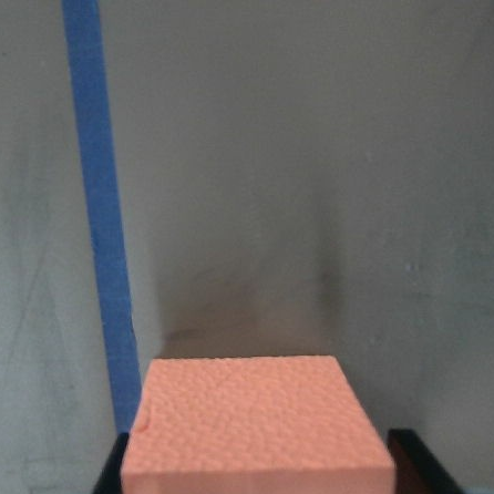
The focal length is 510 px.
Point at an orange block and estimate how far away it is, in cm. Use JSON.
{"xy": [244, 443], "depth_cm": 11.5}
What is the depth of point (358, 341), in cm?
16.5
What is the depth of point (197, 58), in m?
0.146
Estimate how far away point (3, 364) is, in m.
0.165
